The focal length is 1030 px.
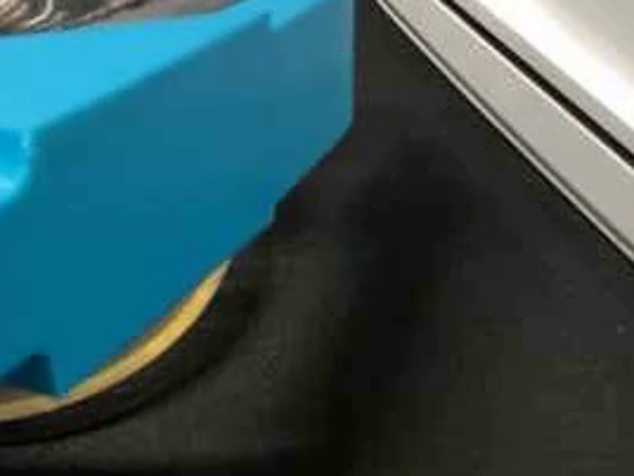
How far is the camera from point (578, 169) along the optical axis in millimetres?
228

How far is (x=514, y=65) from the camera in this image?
238 millimetres

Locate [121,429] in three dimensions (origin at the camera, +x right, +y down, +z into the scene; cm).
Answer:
(-3.4, 3.3, 19.4)

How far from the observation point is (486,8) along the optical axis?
0.241m

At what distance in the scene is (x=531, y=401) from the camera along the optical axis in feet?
0.640

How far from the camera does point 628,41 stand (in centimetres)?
20.5

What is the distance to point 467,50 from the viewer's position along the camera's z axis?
0.253m

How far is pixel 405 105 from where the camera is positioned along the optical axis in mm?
266

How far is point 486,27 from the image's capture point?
0.803ft

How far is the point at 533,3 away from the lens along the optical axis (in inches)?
9.07
